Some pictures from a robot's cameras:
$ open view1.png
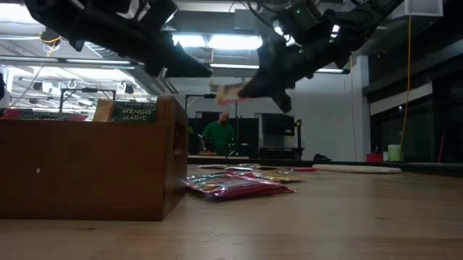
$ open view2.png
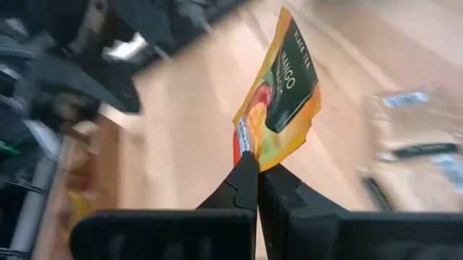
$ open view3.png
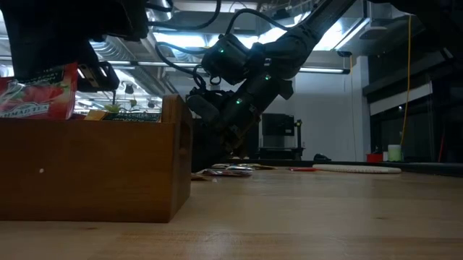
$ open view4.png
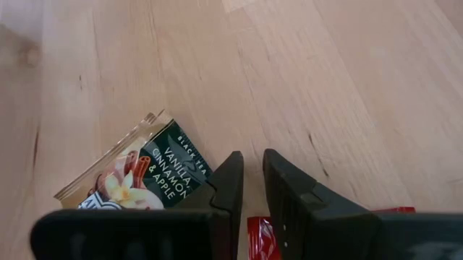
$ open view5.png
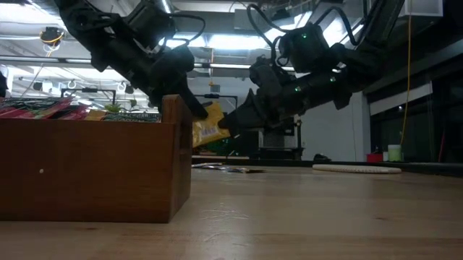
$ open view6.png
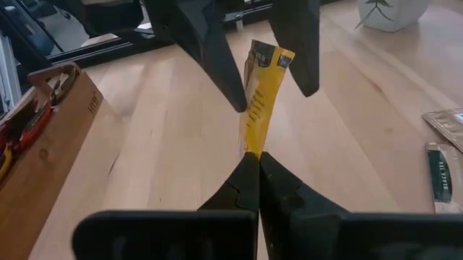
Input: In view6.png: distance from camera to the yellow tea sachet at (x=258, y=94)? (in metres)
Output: Roughly 0.106 metres.
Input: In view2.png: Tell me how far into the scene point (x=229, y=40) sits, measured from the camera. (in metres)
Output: Roughly 0.428 metres.
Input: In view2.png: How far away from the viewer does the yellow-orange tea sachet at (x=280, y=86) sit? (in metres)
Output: Roughly 0.100 metres.
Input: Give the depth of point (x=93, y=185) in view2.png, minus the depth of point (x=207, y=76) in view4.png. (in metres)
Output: 0.207 metres.
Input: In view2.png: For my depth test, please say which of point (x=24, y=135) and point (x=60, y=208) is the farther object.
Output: Point (x=24, y=135).
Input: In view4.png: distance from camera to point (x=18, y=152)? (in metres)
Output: Roughly 0.139 metres.
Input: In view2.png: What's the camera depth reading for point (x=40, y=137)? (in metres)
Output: Roughly 0.503 metres.
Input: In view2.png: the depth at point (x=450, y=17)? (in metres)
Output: Roughly 0.252 metres.
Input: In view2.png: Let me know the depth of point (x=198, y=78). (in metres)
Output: Roughly 0.412 metres.
